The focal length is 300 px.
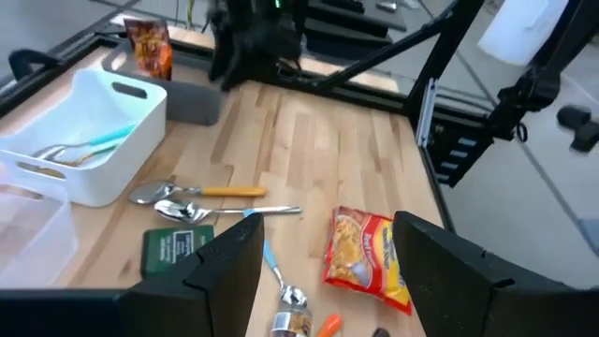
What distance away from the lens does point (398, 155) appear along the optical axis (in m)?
0.62

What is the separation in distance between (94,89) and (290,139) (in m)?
0.33

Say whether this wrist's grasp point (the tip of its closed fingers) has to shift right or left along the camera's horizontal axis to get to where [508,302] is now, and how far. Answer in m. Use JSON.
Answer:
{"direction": "right", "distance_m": 0.028}

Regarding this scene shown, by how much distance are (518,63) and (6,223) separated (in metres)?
4.54

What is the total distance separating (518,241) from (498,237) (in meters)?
0.13

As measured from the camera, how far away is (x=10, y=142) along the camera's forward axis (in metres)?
0.38

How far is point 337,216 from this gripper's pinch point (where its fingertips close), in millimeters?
334

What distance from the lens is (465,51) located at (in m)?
3.65

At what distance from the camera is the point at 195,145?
0.52 metres

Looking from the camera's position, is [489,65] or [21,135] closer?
[21,135]

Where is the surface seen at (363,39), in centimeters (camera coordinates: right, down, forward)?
(23.7, -50.7, 116.3)

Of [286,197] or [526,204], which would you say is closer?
[286,197]

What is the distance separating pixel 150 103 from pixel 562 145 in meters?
3.39

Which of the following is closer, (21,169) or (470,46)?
(21,169)

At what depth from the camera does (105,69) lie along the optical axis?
48.2 cm

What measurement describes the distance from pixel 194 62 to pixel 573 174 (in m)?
2.95

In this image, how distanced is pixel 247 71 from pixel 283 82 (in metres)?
0.31

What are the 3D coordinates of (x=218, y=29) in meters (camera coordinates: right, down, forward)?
(-0.117, -0.198, 0.421)

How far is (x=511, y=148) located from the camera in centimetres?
246.1

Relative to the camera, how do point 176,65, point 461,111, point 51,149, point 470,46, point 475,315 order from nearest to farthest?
point 475,315
point 51,149
point 176,65
point 461,111
point 470,46

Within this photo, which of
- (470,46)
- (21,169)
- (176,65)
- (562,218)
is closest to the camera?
(21,169)

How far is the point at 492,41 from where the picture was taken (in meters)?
3.58

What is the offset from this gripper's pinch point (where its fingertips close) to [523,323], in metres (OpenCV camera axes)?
(0.028, 0.007, -0.058)

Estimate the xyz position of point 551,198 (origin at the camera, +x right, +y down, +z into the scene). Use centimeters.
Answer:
(174.2, 19.3, 209.2)

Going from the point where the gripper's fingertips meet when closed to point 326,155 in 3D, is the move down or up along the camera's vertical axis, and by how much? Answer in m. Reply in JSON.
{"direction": "up", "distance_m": 0.048}

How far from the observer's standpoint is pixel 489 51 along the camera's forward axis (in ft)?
12.02

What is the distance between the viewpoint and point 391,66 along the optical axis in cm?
263.4
